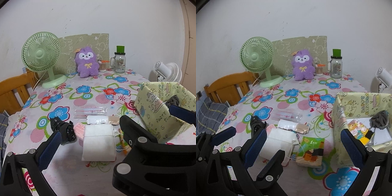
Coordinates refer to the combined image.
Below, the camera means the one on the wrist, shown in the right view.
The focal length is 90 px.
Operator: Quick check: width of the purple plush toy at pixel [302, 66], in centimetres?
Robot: 13.0 cm
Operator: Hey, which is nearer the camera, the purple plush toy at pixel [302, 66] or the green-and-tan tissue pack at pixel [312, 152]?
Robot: the green-and-tan tissue pack
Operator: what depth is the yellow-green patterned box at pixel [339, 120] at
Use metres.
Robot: 0.169 m
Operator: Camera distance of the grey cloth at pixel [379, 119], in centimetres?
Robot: 18.4 cm
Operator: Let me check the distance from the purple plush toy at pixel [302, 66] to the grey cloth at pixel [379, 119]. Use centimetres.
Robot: 48.4 cm
